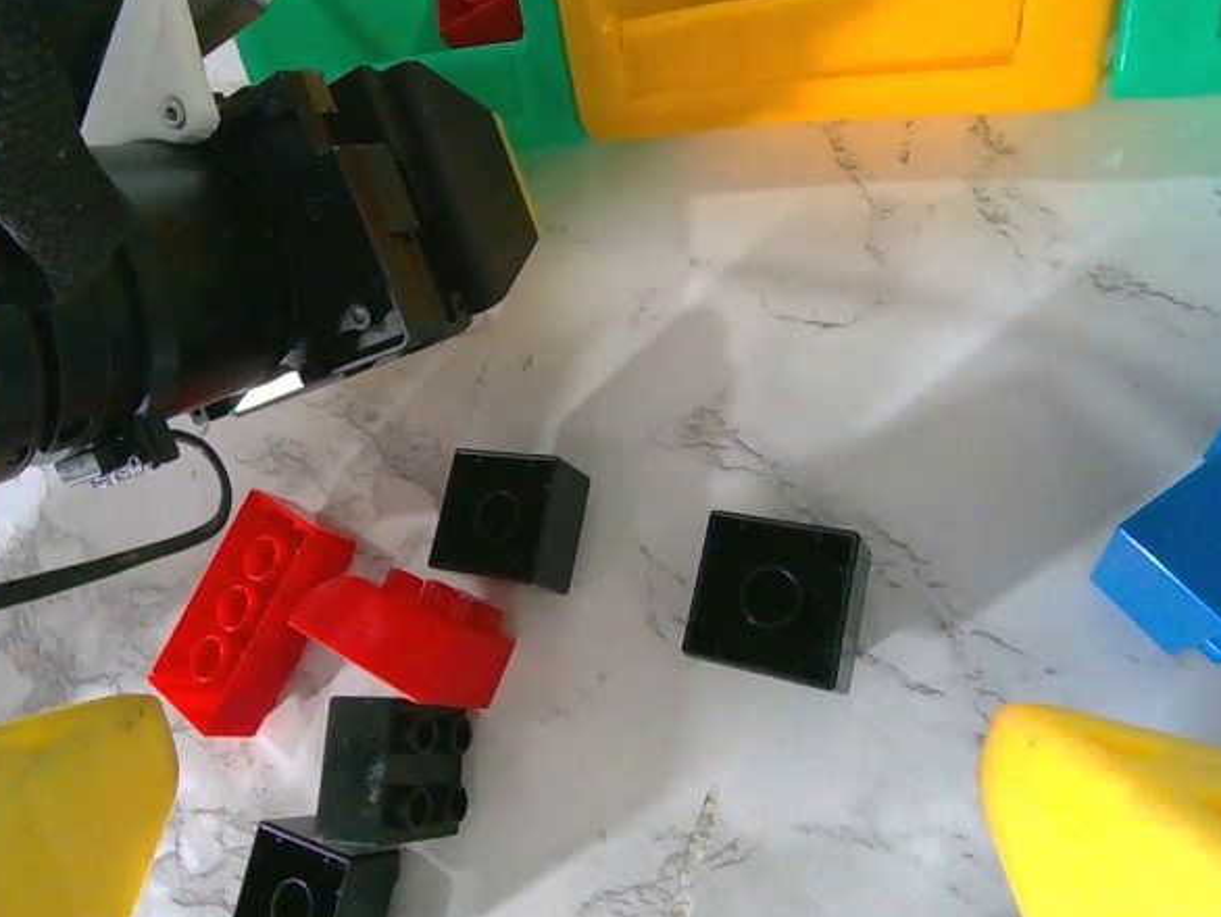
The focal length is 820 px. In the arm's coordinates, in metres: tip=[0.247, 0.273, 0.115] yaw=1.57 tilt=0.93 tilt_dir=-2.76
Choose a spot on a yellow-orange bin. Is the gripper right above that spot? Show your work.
Yellow-orange bin: pixel (824, 26)
Going straight down, the gripper lands at: (789, 764)
Gap right in the picture ≈ 0.034 m
Gap up in the picture ≈ 0.153 m
Picture right, in the arm's axes = (cos(yaw), sin(yaw)) = (cos(1.57), sin(1.57)) = (0.001, 1.000)
Picture up, in the arm's axes = (-sin(yaw), cos(yaw)) = (-1.000, 0.001)
Move = gap right · picture right + gap up · picture up = 0.034 · (0.001, 1.000) + 0.153 · (-1.000, 0.001) = (-0.153, 0.034) m
Target = tip + move = (0.247, 0.273) + (-0.153, 0.034) = (0.094, 0.307) m
Distance to move = √((-0.153)² + 0.034²) = 0.157 m
Lined up (within 0.02 m)? 0.157 ≥ 0.02, so no
